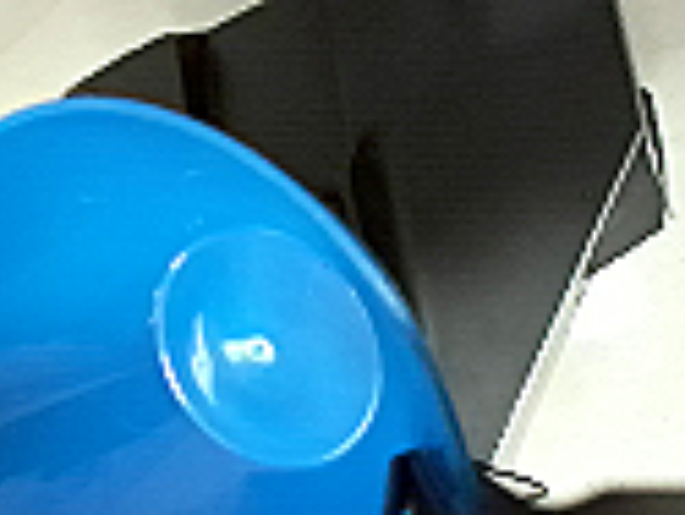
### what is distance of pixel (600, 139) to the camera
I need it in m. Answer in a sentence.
Along the camera's viewing axis, pixel (600, 139) is 0.356 m out.

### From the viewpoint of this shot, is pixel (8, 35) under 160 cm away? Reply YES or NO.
YES

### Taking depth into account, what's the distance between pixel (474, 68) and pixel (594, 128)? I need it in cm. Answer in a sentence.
The distance from pixel (474, 68) to pixel (594, 128) is 10.7 cm.

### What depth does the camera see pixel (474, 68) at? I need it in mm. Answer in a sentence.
Pixel (474, 68) is at a depth of 401 mm.

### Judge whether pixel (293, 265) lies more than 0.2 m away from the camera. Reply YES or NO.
NO

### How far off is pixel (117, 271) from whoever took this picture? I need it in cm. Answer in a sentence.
The camera sees pixel (117, 271) at a depth of 18.5 cm.

